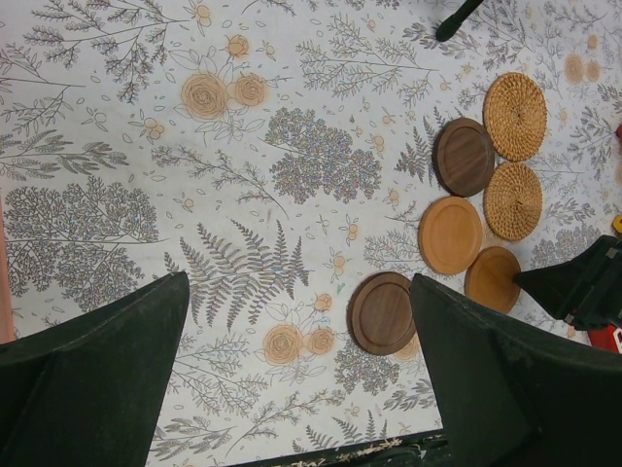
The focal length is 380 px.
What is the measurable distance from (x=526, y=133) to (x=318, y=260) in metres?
0.32

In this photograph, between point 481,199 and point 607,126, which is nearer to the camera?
point 481,199

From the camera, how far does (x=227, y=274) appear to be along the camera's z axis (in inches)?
13.55

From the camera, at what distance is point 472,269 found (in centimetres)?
45.0

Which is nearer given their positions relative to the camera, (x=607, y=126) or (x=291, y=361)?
(x=291, y=361)

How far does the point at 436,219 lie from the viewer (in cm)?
42.5

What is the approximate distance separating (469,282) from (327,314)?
0.19 meters

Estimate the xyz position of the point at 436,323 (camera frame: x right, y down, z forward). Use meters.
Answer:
(0.043, 0.028, 0.122)

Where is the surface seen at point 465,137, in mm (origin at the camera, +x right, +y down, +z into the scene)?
(185, -113, 434)

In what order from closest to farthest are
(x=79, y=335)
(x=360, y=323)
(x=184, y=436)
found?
(x=79, y=335) → (x=184, y=436) → (x=360, y=323)

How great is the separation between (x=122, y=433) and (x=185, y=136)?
0.27 metres

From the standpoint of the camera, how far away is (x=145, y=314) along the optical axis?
0.359ft

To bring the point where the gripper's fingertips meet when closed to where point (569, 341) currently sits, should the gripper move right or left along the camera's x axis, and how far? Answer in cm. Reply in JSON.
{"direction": "right", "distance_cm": 5.9}

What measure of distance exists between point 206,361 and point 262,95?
0.24 m

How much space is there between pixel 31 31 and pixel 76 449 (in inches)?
12.56

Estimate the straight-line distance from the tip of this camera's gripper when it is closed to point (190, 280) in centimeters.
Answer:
20.8

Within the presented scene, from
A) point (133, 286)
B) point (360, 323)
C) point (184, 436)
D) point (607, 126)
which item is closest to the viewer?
point (133, 286)

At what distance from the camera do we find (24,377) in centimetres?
6.2

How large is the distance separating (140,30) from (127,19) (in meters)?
0.01

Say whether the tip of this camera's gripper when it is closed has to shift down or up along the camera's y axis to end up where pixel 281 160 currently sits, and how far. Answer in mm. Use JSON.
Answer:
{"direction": "up", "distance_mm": 90}

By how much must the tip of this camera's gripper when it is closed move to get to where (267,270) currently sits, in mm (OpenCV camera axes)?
(-32, 14, 209)

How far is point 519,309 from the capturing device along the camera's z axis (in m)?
0.49

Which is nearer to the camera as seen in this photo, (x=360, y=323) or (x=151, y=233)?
(x=151, y=233)

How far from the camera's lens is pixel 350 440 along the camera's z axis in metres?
0.41

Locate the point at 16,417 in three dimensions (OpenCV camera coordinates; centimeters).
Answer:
(-4.6, 2.9, 6.1)

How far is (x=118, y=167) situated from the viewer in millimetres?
305

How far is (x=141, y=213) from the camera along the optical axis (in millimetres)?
314
